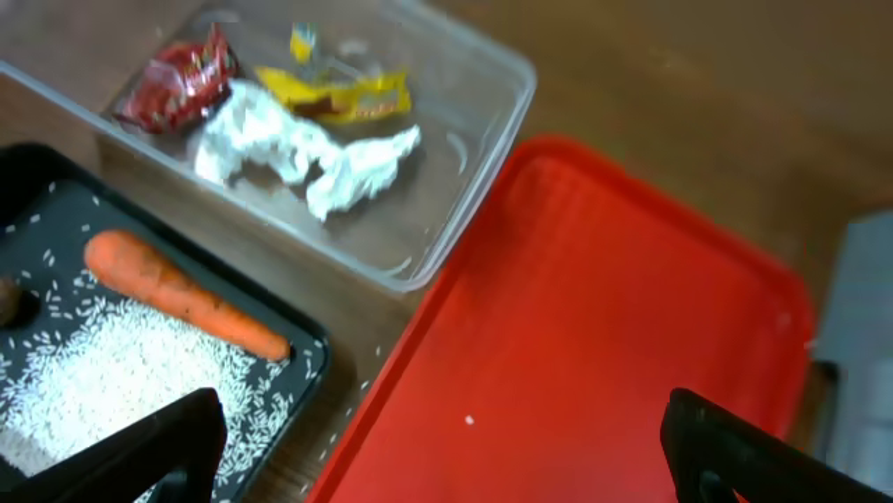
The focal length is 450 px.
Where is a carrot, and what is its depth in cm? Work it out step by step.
Pixel: (131, 267)
Edges: (87, 244), (289, 345)
Span in the image = √((289 − 87)² + (345 − 244)²) = 226 px
Actual span ≈ 14.8 cm
Distance from the camera = focal length × actual span / span in the image = 450 × 14.8 / 226 = 29.5 cm
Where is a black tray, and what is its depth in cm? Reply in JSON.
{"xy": [81, 203], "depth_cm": 33.9}
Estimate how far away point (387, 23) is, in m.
0.33
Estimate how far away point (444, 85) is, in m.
0.37
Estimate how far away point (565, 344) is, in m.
0.36
